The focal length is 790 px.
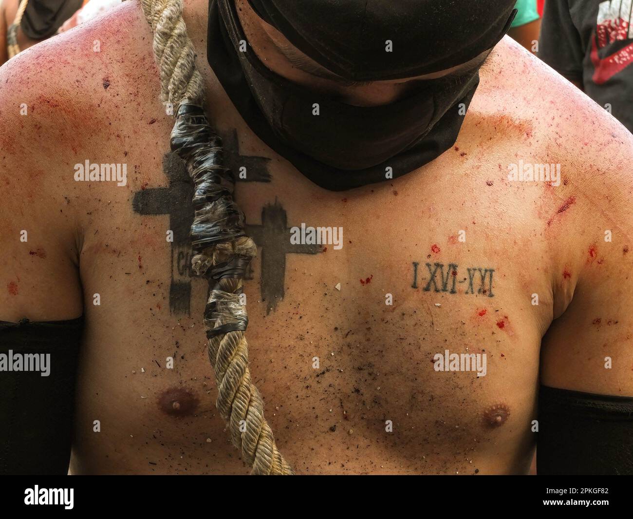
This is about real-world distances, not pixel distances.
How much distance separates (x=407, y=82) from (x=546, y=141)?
17.2 inches

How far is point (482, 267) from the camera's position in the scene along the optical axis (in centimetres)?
144

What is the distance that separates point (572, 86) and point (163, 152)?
849mm

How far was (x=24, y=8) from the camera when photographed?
3537 mm

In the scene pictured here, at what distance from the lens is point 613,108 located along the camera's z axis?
293 cm

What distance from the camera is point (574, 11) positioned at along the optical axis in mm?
3057

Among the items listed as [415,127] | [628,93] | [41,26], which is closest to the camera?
[415,127]

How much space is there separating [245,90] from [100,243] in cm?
36

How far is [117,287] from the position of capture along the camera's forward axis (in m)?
1.37

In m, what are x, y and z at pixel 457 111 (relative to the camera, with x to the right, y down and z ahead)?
(0.25, -0.26, 1.43)

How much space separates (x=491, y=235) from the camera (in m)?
1.44

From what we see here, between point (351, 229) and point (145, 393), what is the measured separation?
1.50ft

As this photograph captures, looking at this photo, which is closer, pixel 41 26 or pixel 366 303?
pixel 366 303

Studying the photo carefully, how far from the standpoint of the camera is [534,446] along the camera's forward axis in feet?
5.27

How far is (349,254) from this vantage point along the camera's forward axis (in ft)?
4.63

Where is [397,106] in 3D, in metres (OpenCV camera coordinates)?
(0.12, -0.23, 1.21)

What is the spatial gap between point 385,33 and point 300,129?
0.25 meters

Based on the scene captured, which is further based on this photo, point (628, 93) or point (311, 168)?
point (628, 93)

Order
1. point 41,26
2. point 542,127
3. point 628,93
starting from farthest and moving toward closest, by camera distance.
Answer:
point 41,26
point 628,93
point 542,127

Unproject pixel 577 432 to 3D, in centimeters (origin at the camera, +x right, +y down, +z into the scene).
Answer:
(50, 33, 153)

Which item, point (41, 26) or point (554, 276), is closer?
point (554, 276)

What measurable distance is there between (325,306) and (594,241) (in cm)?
52

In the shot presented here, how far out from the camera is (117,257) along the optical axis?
4.47ft
